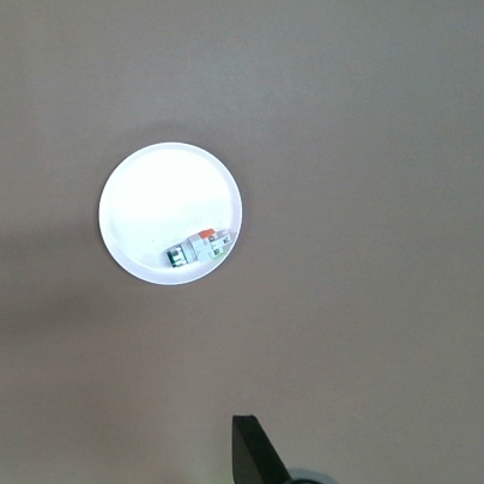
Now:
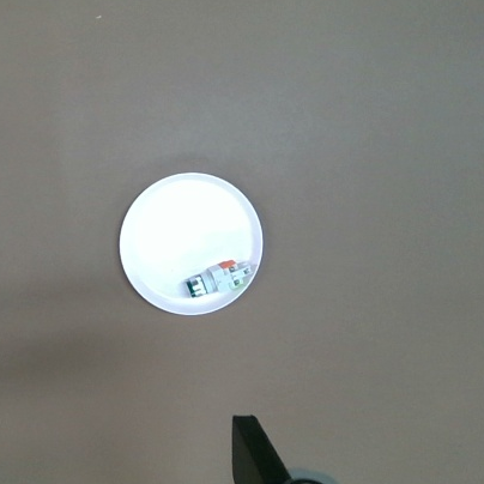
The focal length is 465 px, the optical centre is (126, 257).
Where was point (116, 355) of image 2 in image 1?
[101, 325]
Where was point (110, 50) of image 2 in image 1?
[80, 15]
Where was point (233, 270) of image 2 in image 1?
[212, 239]
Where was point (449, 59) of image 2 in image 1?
[434, 12]
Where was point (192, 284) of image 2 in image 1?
[172, 254]
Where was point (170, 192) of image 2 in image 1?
[148, 162]
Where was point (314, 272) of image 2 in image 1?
[294, 238]
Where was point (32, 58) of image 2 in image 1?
[0, 26]
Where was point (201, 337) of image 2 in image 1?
[184, 305]
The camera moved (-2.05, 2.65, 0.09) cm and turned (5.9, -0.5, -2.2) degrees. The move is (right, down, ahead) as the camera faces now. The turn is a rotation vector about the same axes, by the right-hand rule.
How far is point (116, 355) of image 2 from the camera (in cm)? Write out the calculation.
In image 1: (101, 325)
Lens distortion: small
With the camera's turn undone = (101, 325) rotated by (-5.9, 0.5, 2.2) degrees = (101, 374)
Disparity in y = 374 - 355 = 19 px
Pixels from centre = 374 - 257 = 117 px
Depth = (focal length × move down - pixels from centre × move ahead) / disparity = (465 × 2.65 - 117 × 0.09) / 19 = (1232.25 - 10.53) / 19 = 1221.72 / 19 = 64.3 cm
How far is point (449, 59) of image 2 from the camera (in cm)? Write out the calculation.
In image 1: (434, 12)
Lens distortion: too large to triangulate
Depth by eye ≈ 58.4 cm
